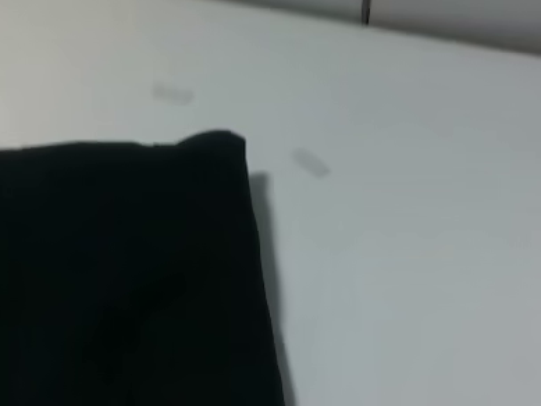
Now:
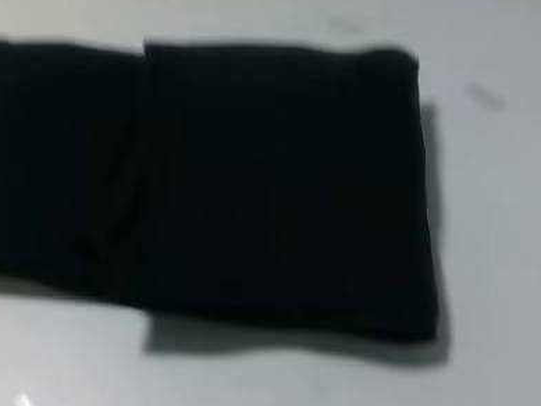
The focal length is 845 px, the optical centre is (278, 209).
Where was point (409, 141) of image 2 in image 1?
[243, 231]
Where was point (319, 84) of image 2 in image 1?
[152, 187]
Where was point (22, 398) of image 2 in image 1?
out of view
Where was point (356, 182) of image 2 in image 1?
[198, 284]
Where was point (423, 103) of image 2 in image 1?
[253, 178]
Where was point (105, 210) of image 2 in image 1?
out of view
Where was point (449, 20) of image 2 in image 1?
[272, 77]
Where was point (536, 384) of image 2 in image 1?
out of view
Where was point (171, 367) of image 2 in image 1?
out of view
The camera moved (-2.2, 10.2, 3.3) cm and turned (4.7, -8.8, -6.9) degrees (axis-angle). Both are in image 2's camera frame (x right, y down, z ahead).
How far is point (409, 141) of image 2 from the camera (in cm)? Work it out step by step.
Match in image 1: (243, 231)
Lens distortion: small
Corrected for the turn = (243, 231) rotated by (-4.7, 8.8, 6.9) degrees = (366, 304)
Shift in y = 304 - 141 = 163 px
Pixels from centre = 304 - 209 = 95 px
Depth = (focal length · move down - pixels from centre · move ahead) / shift = (845 · 10.2 - 95 · 3.3) / 163 = (8619 - 313.5) / 163 = 8305.5 / 163 = 51.0 cm
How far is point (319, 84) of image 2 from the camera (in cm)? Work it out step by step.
Match in image 1: (152, 187)
Lens distortion: small
Corrected for the turn = (152, 187) rotated by (-4.7, 8.8, 6.9) degrees = (282, 249)
Shift in y = 249 - 84 = 165 px
Pixels from centre = 249 - 209 = 40 px
Depth = (focal length · move down - pixels from centre · move ahead) / shift = (845 · 10.2 - 40 · 3.3) / 165 = (8619 - 132) / 165 = 8487 / 165 = 51.4 cm
